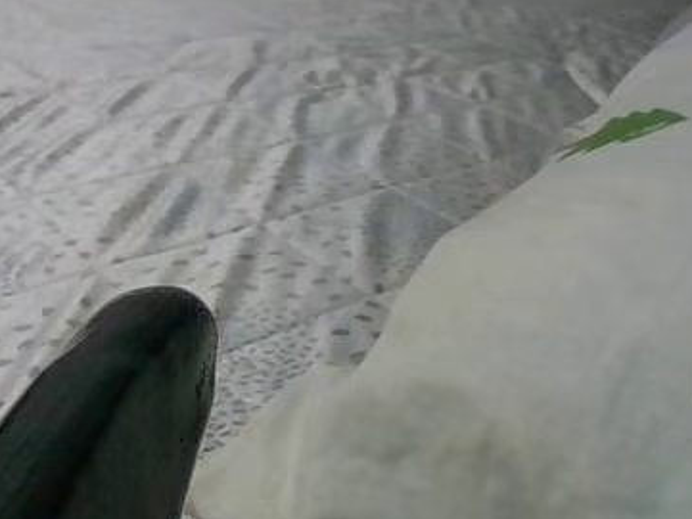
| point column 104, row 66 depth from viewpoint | 0.736 metres |
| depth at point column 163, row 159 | 0.559 metres |
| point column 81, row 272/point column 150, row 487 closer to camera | point column 150, row 487 |
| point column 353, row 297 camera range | 0.413 metres |
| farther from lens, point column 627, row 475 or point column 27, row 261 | point column 27, row 261 |
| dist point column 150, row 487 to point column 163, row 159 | 0.498 metres |
